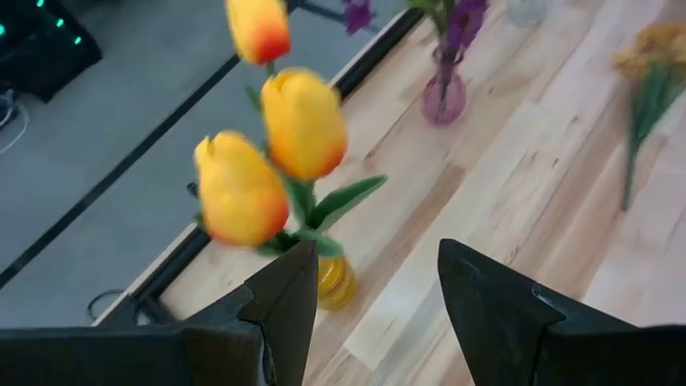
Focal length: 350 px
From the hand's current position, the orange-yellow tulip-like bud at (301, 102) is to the left.
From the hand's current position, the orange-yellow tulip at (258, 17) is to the left.
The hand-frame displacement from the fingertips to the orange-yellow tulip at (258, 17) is 5cm to the left, 8cm up and 9cm forward.
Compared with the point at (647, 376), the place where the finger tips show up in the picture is higher.
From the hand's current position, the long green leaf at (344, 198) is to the left.
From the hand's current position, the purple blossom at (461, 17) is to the right.
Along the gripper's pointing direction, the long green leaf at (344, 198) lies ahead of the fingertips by 10cm.
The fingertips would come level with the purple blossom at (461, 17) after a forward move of 17cm.
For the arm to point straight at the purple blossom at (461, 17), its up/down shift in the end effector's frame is 9cm up.
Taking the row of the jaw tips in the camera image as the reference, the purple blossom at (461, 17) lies above it.
